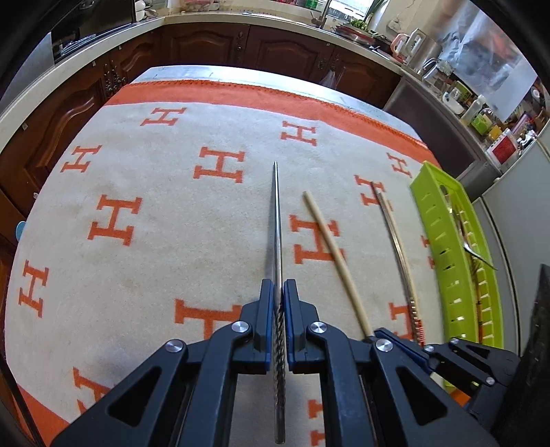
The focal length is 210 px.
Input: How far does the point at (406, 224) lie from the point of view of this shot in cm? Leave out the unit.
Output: 21.6
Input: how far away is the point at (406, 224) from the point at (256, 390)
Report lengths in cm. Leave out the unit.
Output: 22.8
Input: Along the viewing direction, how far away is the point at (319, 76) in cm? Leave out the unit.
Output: 74.3
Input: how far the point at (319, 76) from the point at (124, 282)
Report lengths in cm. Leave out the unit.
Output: 101.2
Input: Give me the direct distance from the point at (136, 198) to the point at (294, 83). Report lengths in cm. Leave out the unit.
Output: 36.7
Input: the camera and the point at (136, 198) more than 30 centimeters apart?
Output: No
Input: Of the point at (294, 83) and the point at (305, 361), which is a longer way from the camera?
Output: point at (294, 83)
